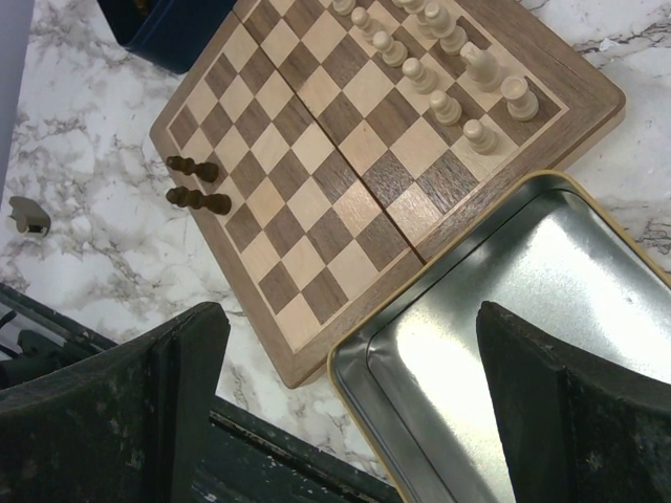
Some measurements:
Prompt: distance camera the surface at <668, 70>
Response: About 24.0 centimetres.

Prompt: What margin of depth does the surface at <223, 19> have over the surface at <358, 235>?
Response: 11.9 centimetres behind.

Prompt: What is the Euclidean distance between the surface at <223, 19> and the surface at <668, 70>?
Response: ~36.7 centimetres

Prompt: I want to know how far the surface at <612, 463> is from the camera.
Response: 6.4 centimetres from the camera.

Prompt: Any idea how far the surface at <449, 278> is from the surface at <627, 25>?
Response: Around 18.3 centimetres.

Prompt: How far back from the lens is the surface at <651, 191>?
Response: Maybe 24.1 centimetres.

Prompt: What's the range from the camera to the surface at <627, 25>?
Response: The surface at <627, 25> sits about 25.2 centimetres away.

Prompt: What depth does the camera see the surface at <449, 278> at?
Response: Roughly 29.8 centimetres from the viewpoint.

